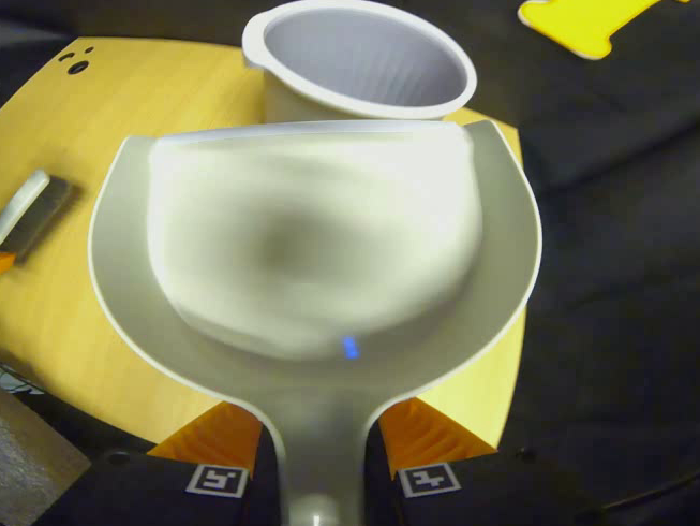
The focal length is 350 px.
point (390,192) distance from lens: 177 mm
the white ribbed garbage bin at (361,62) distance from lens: 392 mm
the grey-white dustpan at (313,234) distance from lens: 175 mm
